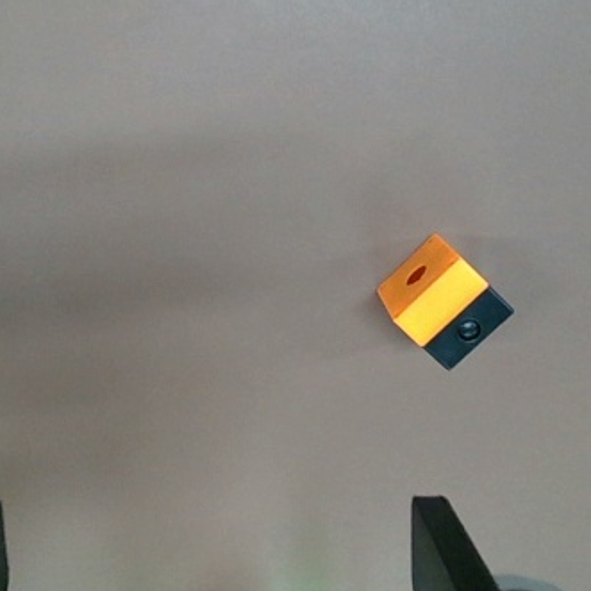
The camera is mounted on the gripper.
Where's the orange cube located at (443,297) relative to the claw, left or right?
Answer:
right
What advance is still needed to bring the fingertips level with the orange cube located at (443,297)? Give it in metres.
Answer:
0.364
